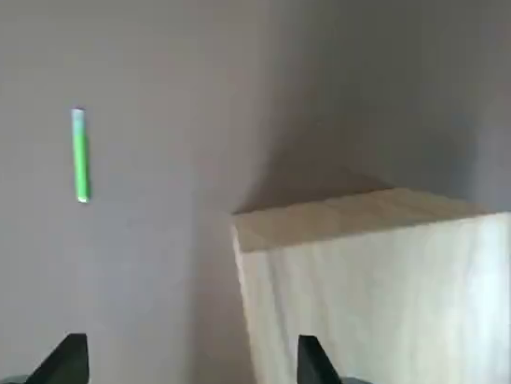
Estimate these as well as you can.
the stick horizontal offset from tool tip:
Left 19.4 centimeters.
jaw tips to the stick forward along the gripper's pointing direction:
38.7 centimeters.
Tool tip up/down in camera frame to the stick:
Up.
